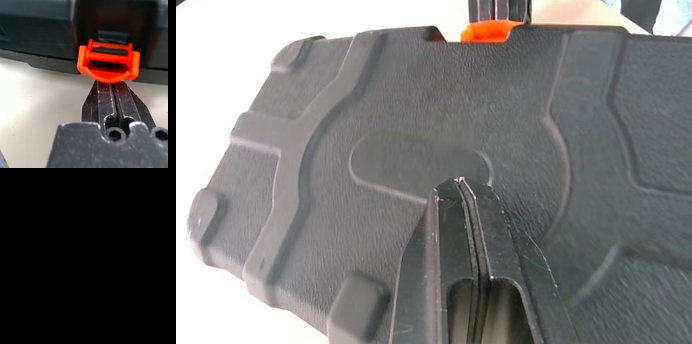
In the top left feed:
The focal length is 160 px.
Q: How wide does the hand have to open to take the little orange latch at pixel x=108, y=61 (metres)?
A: In reality, the little orange latch at pixel x=108, y=61 is 0.019 metres wide.
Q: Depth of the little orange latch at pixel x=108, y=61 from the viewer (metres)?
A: Looking through the camera, the little orange latch at pixel x=108, y=61 is about 0.074 metres away.
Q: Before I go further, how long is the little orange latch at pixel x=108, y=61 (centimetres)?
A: From one end to the other, the little orange latch at pixel x=108, y=61 is roughly 2.8 centimetres.
